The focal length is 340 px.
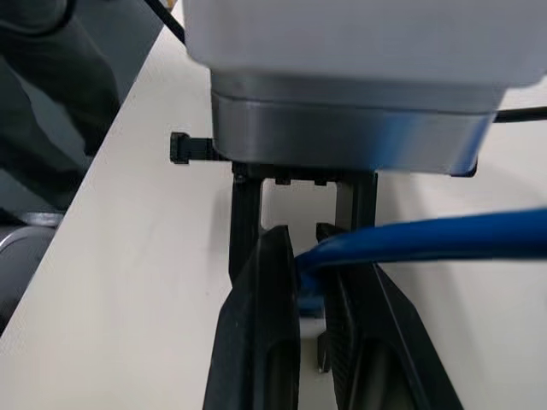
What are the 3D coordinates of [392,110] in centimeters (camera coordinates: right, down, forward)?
(2.4, -1.9, 6.5)

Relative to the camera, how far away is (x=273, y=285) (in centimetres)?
6.9

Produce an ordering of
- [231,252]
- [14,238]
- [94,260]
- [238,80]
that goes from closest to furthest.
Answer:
[238,80], [231,252], [94,260], [14,238]

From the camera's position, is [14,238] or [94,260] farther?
[14,238]

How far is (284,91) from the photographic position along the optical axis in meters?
0.06

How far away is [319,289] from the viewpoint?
0.08 m

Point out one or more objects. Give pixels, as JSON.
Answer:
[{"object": "blue cable", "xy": [426, 241]}]

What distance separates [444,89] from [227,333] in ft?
0.20

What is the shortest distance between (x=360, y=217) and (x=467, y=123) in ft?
0.17

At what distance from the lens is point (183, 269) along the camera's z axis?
0.516 ft

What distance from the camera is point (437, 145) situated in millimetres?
69

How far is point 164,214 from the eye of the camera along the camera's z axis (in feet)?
0.57

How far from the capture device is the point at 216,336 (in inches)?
2.52

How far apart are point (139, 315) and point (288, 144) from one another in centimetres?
11.5

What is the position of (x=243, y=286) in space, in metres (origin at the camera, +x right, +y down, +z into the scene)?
(-0.006, 0.017, 0.070)

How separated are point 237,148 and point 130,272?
0.362 feet

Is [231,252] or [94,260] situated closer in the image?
[231,252]

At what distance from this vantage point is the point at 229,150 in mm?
76
